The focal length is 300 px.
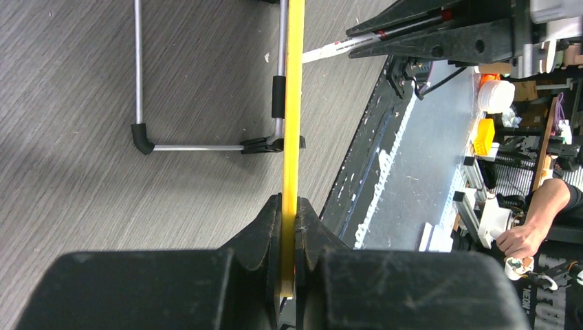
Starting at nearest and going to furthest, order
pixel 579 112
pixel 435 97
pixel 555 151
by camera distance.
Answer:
pixel 435 97 < pixel 555 151 < pixel 579 112

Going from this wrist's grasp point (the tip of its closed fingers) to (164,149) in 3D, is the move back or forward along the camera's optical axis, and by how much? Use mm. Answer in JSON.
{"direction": "forward", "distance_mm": 106}

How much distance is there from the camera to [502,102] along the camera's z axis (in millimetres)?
840

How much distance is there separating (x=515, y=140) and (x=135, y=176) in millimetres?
3862

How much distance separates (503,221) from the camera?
965 millimetres

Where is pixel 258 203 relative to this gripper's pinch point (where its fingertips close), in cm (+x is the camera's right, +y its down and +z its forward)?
(-3.5, 2.3, 18.7)

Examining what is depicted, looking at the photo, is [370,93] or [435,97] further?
[435,97]

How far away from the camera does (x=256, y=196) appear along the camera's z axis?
1.095 feet

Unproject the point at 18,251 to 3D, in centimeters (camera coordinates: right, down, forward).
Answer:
(-18.2, 5.6, 19.6)

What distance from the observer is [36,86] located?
19.3cm

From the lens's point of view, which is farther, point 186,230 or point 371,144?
point 371,144

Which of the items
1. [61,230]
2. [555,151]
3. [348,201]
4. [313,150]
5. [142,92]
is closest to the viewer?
[61,230]

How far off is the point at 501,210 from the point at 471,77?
1.526 feet

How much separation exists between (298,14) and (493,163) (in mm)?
4168

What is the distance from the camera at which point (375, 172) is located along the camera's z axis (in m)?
0.509

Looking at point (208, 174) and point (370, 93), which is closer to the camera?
point (208, 174)

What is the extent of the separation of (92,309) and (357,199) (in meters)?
0.467

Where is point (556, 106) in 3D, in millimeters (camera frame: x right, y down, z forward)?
(2229, -504, 2468)

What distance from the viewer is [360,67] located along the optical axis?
446mm

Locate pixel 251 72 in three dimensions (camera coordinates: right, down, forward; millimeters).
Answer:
(-42, -98, 309)

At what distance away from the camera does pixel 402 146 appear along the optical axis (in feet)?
1.871

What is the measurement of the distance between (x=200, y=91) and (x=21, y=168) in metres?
0.141

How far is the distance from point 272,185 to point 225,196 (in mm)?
64

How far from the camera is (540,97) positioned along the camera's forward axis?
129.73 inches

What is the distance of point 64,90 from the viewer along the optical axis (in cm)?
20.3

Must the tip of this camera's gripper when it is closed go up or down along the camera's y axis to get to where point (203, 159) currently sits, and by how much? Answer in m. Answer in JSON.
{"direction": "up", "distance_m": 0.025}

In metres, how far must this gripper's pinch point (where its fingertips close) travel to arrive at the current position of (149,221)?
0.161
